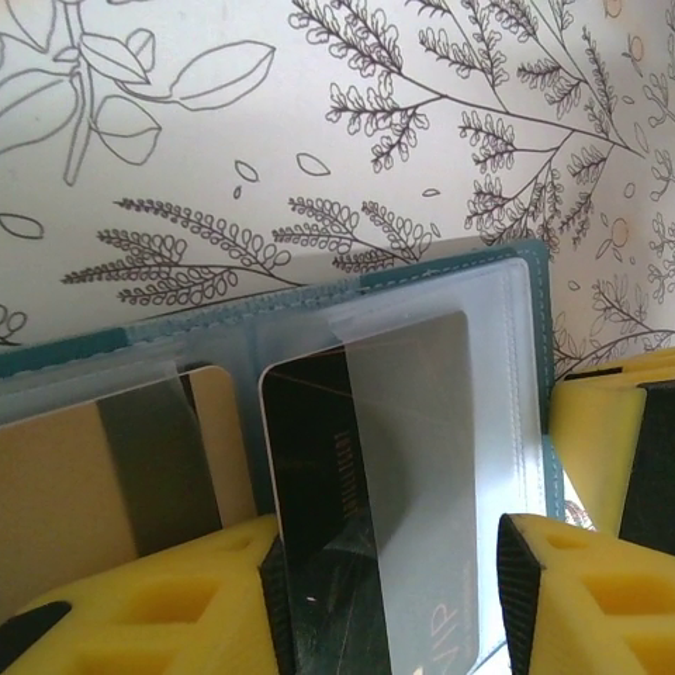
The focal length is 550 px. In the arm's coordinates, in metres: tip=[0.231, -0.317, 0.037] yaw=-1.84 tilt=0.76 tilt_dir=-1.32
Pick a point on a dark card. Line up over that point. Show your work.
Dark card: at (360, 480)
Spot straight below the gripper: (381, 528)
Error right in the image: about -0.005 m
Error up in the image: about 0.010 m
Image right, in the arm's axes = (cos(yaw), sin(yaw)) = (cos(-1.84), sin(-1.84)) = (-0.266, -0.964)
Image up, in the arm's axes = (-sin(yaw), cos(yaw)) = (0.964, -0.266)
Move = error right * image right + error up * image up = -0.005 * (-0.266, -0.964) + 0.010 * (0.964, -0.266) = (0.011, 0.002) m
New position = tip + move = (0.231, -0.317) + (0.011, 0.002) = (0.242, -0.315) m
Distance to move = sqrt(0.011^2 + 0.002^2) = 0.011 m
Lined up before moving (within 0.02 m)? 0.011 < 0.02, so yes
